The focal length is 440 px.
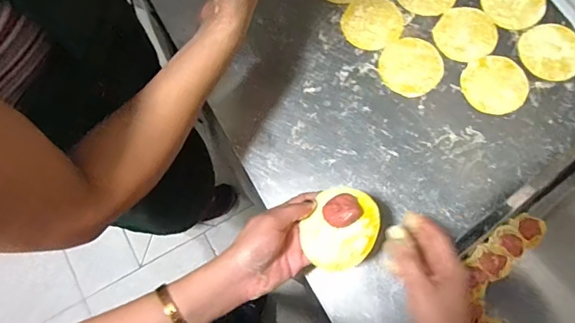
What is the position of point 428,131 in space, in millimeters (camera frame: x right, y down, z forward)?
(181, -39, 562)

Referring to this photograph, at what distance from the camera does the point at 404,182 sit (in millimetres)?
544

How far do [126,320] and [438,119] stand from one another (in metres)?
0.427

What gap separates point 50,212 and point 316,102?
1.147 ft

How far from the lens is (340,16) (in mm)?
607

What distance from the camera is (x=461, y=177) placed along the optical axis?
0.541m

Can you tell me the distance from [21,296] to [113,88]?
47.56 inches

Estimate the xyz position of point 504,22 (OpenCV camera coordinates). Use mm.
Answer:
(295, -190, 599)

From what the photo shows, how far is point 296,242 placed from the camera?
0.450m

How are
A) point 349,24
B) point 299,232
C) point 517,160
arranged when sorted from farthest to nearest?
point 349,24, point 517,160, point 299,232

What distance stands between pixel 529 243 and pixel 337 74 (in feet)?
1.001

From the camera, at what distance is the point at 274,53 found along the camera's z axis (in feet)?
1.953

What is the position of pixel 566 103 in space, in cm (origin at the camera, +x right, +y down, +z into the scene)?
(36.1, -7.5, 56.7)

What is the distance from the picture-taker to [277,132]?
56.6 cm

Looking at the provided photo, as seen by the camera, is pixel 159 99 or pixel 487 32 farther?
pixel 487 32

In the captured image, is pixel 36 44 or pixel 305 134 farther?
pixel 305 134

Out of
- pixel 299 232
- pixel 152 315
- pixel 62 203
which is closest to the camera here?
pixel 62 203

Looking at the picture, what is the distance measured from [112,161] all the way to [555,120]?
53.0 centimetres

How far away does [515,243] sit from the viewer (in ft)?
1.602

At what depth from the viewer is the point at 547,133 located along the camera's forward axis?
1.830ft

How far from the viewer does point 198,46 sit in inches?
16.44

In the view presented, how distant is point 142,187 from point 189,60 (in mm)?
125

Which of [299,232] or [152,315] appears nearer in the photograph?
[152,315]
